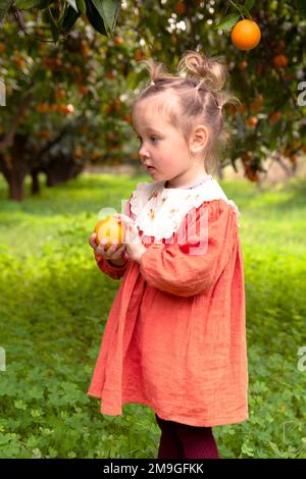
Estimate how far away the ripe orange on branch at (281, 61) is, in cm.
479.7
